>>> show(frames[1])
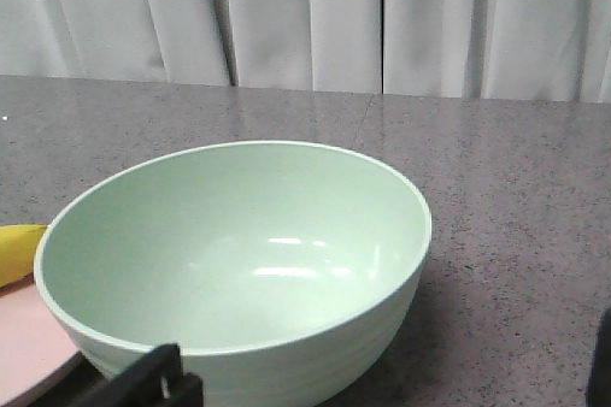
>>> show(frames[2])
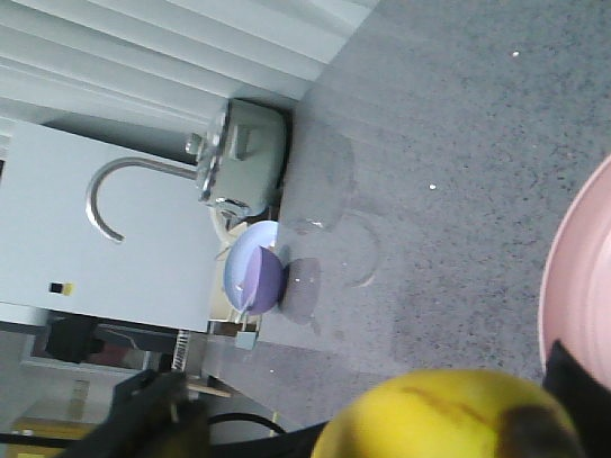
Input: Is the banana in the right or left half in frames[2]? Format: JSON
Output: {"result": "right"}
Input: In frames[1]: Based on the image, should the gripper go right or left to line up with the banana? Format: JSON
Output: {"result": "left"}
